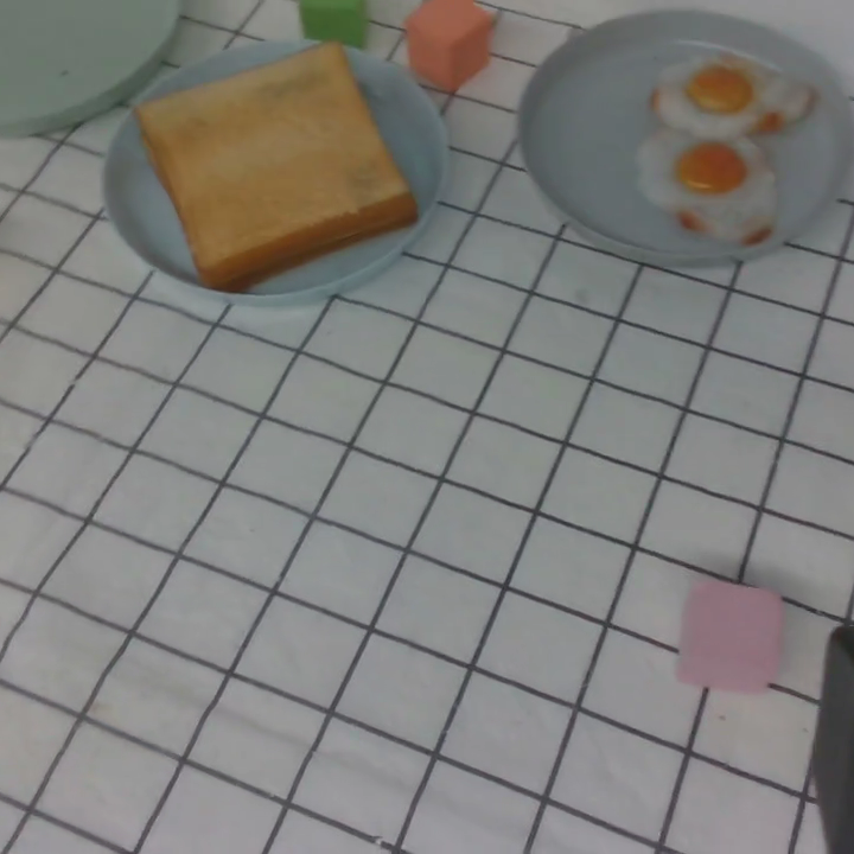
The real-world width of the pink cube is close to 0.040 meters.
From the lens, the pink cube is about 0.435 meters away.
